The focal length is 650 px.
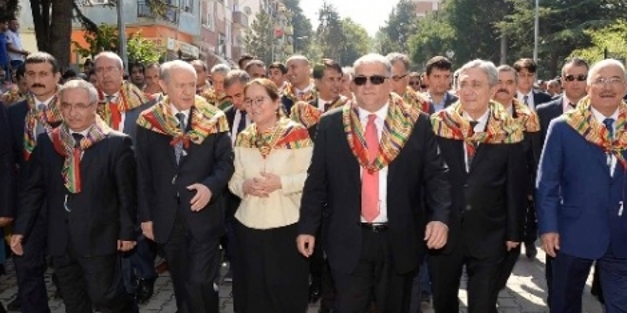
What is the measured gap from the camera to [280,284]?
180 inches

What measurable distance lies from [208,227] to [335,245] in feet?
3.39

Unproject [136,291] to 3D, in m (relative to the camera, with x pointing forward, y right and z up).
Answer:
(6.44, -1.74, -1.33)

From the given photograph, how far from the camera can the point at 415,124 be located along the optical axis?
4.10 metres

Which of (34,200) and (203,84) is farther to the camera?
(203,84)

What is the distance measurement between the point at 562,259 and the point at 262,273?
2.09 meters

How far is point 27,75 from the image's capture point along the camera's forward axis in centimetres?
538

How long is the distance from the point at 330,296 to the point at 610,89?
9.60ft

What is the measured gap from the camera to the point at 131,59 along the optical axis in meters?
25.5

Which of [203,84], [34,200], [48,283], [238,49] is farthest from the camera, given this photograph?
[238,49]

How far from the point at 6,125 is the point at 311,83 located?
3538mm

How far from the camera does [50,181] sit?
4.69 metres

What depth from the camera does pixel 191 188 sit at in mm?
4433

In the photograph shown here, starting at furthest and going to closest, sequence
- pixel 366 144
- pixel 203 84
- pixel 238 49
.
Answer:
pixel 238 49, pixel 203 84, pixel 366 144

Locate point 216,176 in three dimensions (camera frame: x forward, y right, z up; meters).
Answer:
(4.53, -0.67, -0.14)

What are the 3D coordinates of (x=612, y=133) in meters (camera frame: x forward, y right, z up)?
(4.13, 1.94, 0.15)

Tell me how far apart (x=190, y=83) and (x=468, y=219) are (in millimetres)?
2181

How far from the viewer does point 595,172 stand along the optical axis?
13.6 ft

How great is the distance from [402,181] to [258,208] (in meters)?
1.08

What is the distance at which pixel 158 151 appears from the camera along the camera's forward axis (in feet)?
15.3

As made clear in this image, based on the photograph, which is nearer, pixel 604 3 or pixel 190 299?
pixel 190 299

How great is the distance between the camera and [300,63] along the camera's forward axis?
24.0 feet
